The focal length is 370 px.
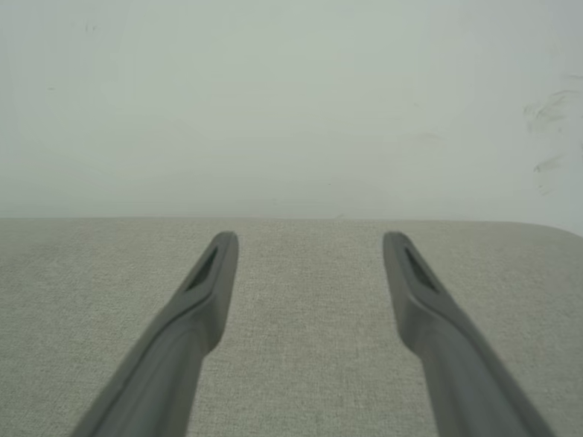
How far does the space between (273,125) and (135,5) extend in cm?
27.7

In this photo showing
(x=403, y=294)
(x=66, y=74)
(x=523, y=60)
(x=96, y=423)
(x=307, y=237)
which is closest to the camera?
(x=96, y=423)

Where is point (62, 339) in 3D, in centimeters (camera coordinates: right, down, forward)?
(-20.0, 10.6, 31.6)

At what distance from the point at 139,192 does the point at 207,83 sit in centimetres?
25.8

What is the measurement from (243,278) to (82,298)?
159mm

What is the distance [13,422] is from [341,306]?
0.266m

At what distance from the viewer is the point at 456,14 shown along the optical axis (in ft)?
1.693

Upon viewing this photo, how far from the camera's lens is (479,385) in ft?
0.201

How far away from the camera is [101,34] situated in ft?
1.919

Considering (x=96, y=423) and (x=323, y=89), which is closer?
(x=96, y=423)

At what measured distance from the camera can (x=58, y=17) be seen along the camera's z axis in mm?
579

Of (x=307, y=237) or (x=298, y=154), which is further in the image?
(x=298, y=154)

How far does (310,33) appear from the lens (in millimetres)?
550

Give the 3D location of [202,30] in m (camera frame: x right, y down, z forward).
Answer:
(-0.137, -0.291, 0.565)

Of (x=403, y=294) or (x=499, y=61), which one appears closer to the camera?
(x=403, y=294)

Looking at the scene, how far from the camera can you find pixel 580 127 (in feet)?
1.859

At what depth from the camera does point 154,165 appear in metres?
0.682

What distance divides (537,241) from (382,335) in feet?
0.932

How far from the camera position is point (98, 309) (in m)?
0.346

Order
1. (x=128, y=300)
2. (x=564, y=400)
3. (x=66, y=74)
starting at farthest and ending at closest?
(x=66, y=74) > (x=128, y=300) > (x=564, y=400)

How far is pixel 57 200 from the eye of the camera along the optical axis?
2.436 ft

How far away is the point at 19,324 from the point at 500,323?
438 mm

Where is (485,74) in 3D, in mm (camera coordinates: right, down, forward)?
(300, -224, 549)
